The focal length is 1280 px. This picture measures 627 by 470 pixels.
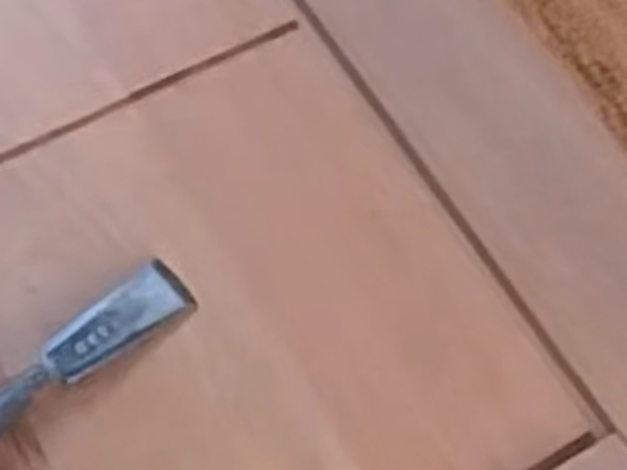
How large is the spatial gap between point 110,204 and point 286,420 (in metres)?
0.155

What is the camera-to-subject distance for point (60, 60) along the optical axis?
73.2 centimetres

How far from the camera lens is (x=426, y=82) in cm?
74.3

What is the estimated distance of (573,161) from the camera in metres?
0.709

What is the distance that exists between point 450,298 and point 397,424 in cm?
8.0

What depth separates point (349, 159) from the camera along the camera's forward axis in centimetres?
72.9

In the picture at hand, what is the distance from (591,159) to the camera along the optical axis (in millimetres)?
706

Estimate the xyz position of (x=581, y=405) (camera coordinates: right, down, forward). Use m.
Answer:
(0.137, 0.087, 0.660)

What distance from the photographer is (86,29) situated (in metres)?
0.741

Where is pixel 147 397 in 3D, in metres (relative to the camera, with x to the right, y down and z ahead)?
(-0.084, 0.082, 0.648)

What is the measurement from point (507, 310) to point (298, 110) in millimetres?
167

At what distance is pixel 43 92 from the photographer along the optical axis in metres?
0.720

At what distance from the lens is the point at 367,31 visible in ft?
2.496

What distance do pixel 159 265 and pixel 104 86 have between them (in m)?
0.118

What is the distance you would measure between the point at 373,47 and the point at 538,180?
128 millimetres

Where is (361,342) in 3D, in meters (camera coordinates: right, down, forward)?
(0.025, 0.056, 0.669)

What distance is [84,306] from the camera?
26.25 inches
